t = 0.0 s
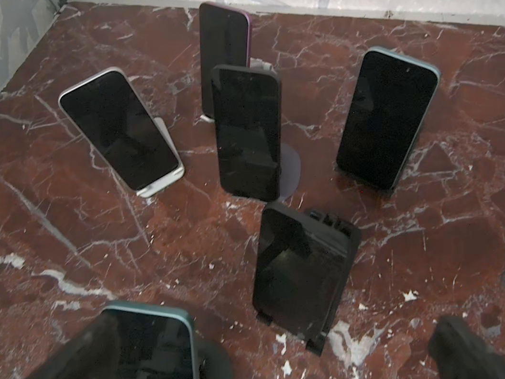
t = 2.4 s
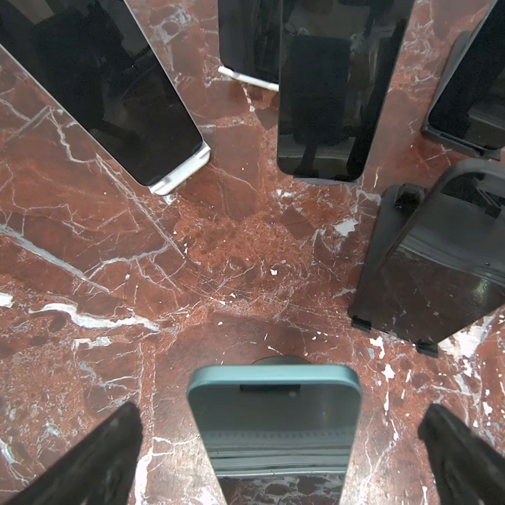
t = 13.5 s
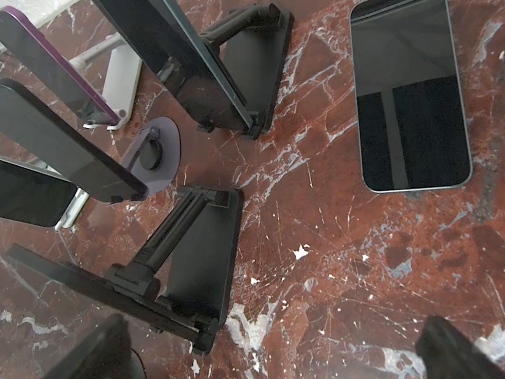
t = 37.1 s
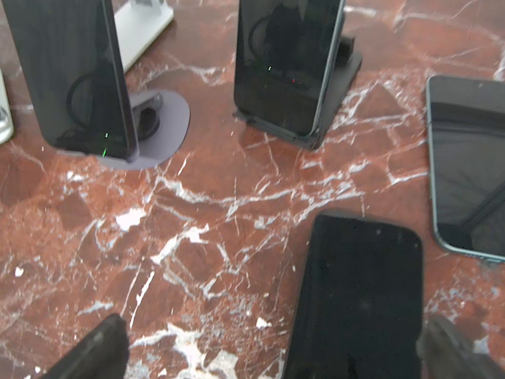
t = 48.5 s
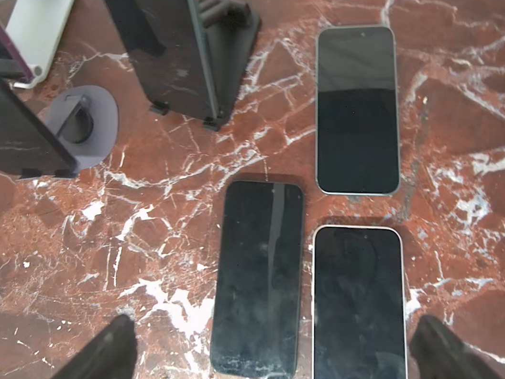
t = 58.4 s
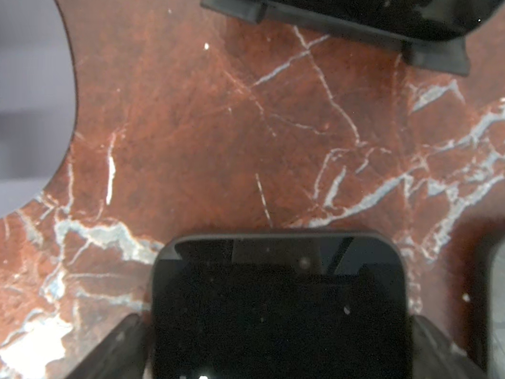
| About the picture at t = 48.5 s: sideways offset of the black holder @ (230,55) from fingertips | Left 0.035 m. |
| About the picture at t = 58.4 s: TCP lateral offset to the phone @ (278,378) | Right 0.003 m. |
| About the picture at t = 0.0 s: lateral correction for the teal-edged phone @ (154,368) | Left. |
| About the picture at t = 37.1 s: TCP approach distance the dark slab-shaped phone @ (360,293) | 0.074 m. |
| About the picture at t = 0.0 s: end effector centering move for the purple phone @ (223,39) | Left 0.052 m and up 0.019 m. |
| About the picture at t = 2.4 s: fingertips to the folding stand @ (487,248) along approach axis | 0.063 m. |
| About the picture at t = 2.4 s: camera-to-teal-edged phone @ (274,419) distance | 0.120 m. |
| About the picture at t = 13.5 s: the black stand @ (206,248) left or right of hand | Left. |
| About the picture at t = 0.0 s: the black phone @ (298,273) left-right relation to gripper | Right. |
